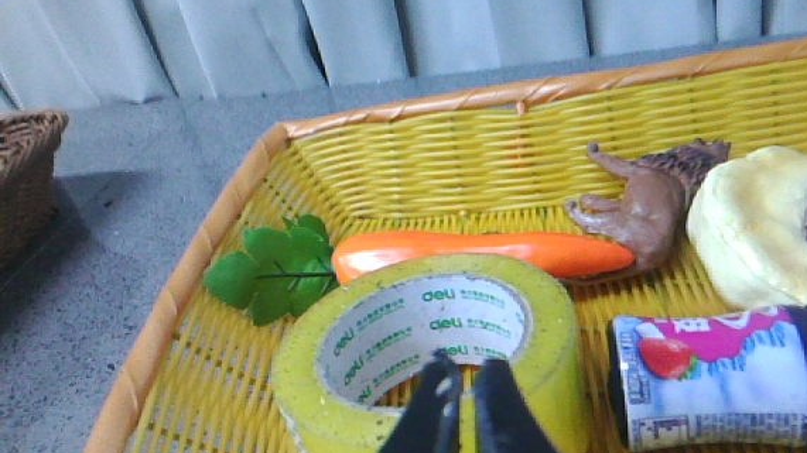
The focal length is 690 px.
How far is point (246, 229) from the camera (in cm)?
34.7
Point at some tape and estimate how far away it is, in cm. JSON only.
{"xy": [478, 306], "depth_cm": 28.8}
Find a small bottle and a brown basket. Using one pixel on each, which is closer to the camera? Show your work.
Small bottle: at (770, 373), depth ~ 23.0 cm
Brown basket: at (30, 133), depth ~ 49.9 cm
Comparison: 23.0 < 49.9
Closer to the camera: small bottle
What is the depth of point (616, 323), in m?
0.25
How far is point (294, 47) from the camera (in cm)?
61.9
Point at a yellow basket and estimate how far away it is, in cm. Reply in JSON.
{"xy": [192, 439], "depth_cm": 26.0}
